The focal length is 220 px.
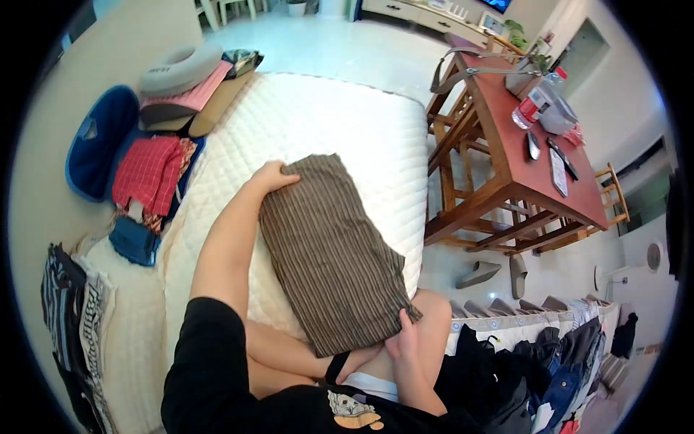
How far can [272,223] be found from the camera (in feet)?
1.581

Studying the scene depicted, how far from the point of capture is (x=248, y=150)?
1.831 ft

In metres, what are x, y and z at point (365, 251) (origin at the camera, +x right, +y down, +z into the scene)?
(0.044, 0.062, 0.500)

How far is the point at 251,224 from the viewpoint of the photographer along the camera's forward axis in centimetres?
34.3

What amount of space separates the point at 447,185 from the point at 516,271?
0.722m

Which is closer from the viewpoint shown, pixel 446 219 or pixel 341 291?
pixel 341 291

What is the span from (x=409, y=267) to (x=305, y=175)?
34.2 centimetres

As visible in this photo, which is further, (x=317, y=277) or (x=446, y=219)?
(x=446, y=219)

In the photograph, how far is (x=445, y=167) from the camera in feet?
2.698

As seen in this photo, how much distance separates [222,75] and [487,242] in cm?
130.2

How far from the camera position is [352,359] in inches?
18.61

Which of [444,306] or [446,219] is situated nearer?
[444,306]

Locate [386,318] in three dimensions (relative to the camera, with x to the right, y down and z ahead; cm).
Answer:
(8.8, 20.5, 44.9)

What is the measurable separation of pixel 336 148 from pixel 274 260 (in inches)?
13.25

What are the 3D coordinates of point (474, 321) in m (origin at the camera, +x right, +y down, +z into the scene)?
(0.383, 0.291, 0.535)

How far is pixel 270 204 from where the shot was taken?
0.484 metres

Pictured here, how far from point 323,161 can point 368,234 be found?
0.702 feet

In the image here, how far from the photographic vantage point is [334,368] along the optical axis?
0.464 metres

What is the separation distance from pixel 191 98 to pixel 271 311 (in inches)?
24.34

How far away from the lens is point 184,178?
0.498m

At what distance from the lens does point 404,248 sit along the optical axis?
0.542 m
